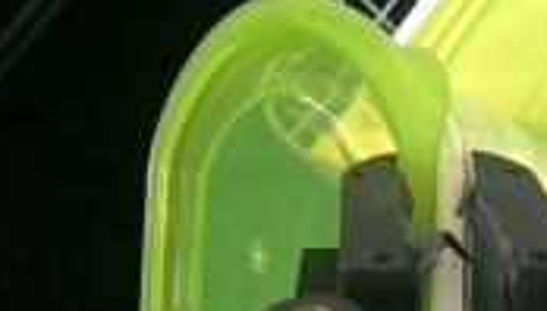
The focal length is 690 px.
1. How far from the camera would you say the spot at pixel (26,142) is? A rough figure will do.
Maybe 115 cm.
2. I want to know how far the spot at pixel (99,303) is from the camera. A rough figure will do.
124 cm from the camera.
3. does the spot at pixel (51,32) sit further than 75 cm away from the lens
Yes
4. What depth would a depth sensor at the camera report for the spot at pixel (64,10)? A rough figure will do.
That's 114 cm.
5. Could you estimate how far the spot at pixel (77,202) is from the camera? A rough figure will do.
Around 120 cm.
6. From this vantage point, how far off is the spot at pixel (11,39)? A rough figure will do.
112 cm from the camera.
